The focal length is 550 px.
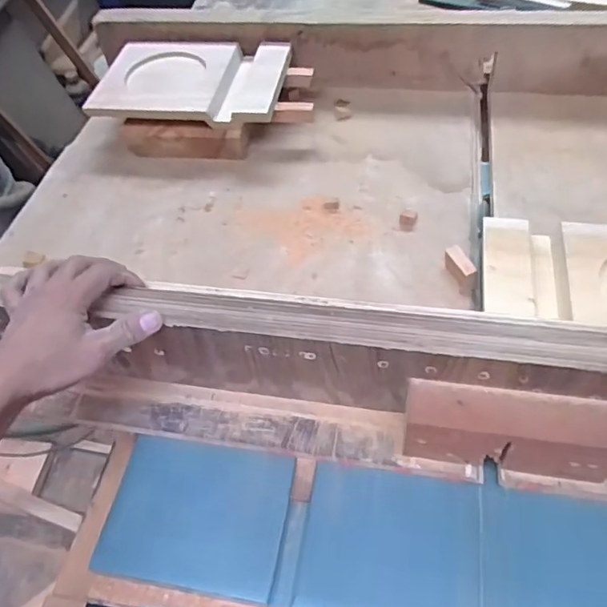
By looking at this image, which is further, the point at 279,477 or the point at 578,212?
the point at 578,212

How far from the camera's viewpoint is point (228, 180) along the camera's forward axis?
722 millimetres

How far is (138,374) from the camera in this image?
530 mm

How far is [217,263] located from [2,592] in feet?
3.510

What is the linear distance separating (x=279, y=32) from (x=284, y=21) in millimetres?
17

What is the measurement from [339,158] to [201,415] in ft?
1.322

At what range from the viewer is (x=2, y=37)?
1929mm

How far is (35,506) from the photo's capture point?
1346 millimetres

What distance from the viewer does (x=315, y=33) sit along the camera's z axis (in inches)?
31.49

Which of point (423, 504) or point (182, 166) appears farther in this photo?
point (182, 166)

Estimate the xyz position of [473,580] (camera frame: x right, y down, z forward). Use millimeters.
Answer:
(133, 218, 431)

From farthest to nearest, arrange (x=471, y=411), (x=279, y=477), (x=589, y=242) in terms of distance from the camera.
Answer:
1. (x=589, y=242)
2. (x=279, y=477)
3. (x=471, y=411)

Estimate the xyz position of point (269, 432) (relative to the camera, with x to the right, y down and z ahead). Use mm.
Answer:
(-31, 117, 498)

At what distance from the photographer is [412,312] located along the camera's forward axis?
1.467ft

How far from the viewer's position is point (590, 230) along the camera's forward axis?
554 mm

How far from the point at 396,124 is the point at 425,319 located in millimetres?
431

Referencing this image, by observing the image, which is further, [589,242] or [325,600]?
[589,242]

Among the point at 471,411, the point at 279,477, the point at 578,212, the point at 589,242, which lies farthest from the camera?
the point at 578,212

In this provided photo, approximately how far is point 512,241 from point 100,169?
0.528 m

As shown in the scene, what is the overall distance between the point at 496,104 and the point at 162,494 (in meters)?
0.661

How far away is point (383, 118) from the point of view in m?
0.790

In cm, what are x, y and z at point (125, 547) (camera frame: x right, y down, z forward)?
(-15.2, 20.8, 46.9)

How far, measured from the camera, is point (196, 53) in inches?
31.19
